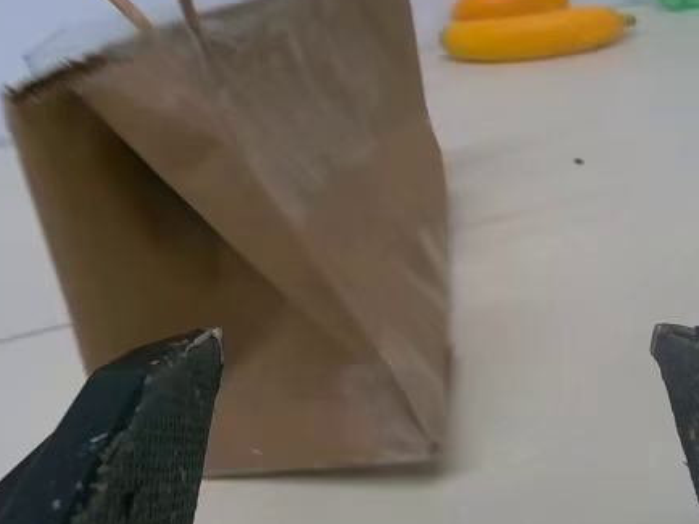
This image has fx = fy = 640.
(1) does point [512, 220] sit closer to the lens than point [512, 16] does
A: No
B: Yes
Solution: B
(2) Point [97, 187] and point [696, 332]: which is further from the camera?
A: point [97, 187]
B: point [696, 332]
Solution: A
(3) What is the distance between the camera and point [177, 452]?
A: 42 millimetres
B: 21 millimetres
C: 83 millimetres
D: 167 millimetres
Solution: C
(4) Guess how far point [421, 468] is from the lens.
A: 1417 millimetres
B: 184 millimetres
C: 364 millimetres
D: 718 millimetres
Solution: B
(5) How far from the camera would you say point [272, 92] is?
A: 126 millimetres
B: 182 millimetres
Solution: B
